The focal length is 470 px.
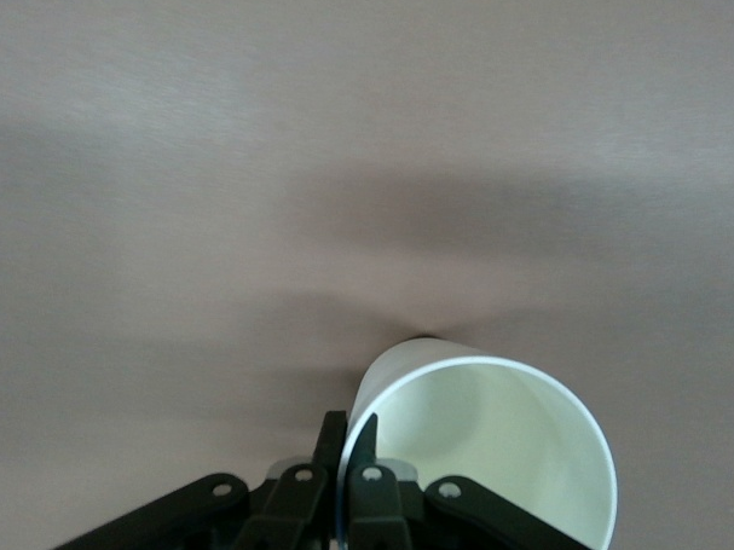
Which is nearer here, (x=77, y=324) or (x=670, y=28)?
(x=670, y=28)

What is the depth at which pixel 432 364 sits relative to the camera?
0.130 m

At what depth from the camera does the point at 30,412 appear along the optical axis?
20.1 cm

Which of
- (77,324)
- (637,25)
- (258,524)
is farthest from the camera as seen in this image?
(77,324)

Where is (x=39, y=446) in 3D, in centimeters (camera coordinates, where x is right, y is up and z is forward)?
(-14.2, -7.5, 20.5)

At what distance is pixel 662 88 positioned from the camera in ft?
0.574

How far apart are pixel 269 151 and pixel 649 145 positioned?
14.8cm

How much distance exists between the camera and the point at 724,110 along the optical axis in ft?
0.581

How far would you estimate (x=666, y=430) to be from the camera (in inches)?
8.22

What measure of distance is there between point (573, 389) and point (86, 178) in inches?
8.56

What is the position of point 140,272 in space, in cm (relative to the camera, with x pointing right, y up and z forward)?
(-9.0, 0.1, 18.8)

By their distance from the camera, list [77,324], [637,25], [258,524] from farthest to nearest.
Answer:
[77,324] → [637,25] → [258,524]

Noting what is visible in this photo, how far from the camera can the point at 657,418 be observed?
20.7 cm

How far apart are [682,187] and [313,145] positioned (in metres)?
0.148

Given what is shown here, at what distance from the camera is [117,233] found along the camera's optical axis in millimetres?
184

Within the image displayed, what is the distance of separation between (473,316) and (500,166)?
0.061 metres

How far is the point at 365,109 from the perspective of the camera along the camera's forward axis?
0.575 feet

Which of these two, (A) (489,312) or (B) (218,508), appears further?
(A) (489,312)

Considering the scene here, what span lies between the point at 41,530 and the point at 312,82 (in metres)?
0.230

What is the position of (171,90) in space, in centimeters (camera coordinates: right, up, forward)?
(-7.2, 6.8, 17.3)

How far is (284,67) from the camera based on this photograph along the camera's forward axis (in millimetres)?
171

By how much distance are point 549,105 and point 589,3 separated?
38 millimetres
